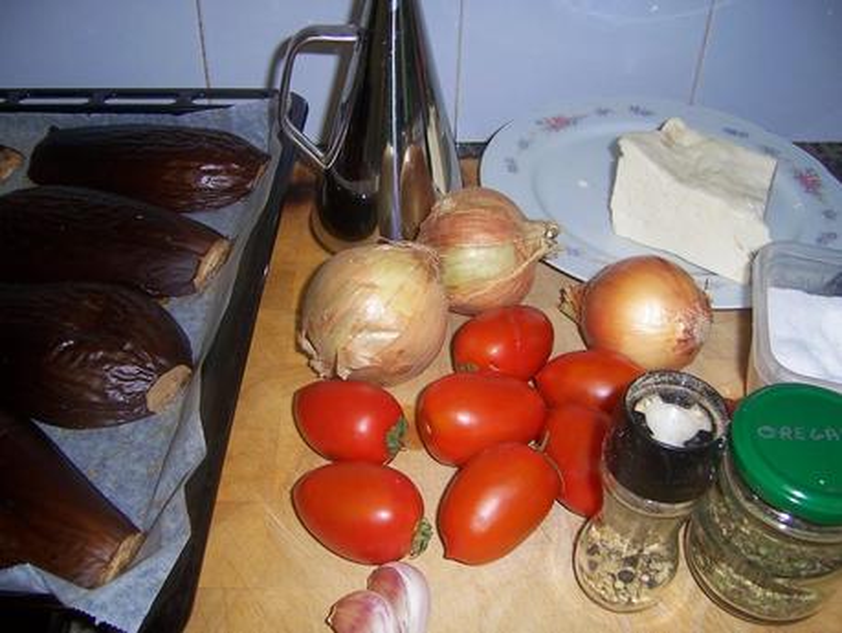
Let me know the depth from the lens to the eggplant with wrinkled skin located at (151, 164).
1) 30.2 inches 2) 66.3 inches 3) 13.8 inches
1

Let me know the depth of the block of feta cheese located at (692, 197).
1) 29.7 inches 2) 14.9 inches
1

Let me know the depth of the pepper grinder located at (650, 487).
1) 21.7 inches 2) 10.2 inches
1

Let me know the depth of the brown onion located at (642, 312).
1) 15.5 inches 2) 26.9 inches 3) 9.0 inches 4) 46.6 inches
2

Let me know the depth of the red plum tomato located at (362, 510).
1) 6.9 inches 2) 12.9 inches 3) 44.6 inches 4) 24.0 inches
4

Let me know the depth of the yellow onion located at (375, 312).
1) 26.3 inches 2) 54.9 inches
1

